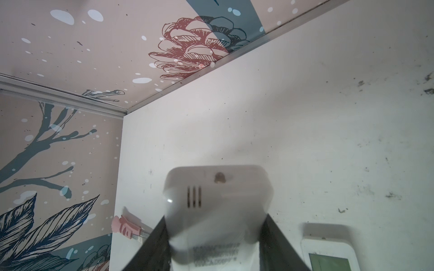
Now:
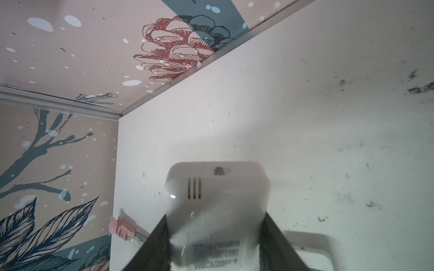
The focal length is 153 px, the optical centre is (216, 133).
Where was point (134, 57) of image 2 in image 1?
[149, 54]
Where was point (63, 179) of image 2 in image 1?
[65, 176]
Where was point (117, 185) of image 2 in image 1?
[120, 183]
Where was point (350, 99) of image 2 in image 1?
[369, 98]
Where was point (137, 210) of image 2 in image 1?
[143, 208]
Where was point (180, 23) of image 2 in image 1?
[200, 23]
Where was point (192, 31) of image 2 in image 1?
[210, 32]
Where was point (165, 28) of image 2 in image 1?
[184, 28]
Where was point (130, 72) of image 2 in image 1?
[143, 69]
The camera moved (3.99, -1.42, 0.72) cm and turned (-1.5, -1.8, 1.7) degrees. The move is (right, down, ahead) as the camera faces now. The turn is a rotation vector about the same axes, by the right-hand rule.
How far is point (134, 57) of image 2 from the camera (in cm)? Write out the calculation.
Same point in image 1: (149, 54)
Lens distortion: small, but non-square pixels can throw off triangulation
Estimated depth ~ 36.7 cm
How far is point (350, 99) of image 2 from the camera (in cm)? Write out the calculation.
Same point in image 1: (369, 98)
Lens distortion: small
Without the rotation = (369, 98) rotated by (1.5, 1.8, -1.7) degrees = (379, 88)
Disparity in x = 379 - 350 = 29 px
Pixels from centre = 379 - 216 = 163 px
Depth = (focal length * move right - pixels from centre * move ahead) / disparity = (153 * 3.99 - 163 * 0.72) / 29 = (610.47 - 117.36) / 29 = 493.11 / 29 = 17.0 cm
